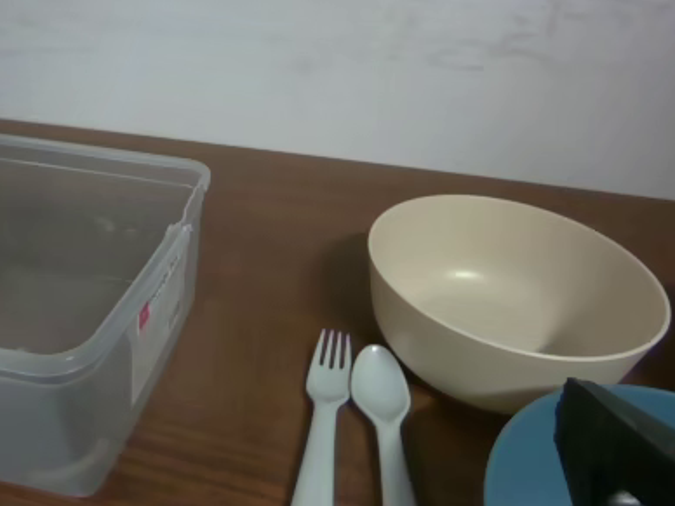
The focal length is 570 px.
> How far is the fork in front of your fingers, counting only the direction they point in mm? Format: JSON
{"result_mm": 188}
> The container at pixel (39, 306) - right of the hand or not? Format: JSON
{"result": false}
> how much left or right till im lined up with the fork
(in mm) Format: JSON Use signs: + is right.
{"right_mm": 41}
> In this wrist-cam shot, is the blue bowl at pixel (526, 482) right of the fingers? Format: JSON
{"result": true}
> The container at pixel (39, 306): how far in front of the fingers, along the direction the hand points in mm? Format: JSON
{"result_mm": 246}
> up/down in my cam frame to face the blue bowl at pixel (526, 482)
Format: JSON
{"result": "down"}
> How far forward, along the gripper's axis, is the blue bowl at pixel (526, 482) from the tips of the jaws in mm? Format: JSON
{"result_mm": 89}
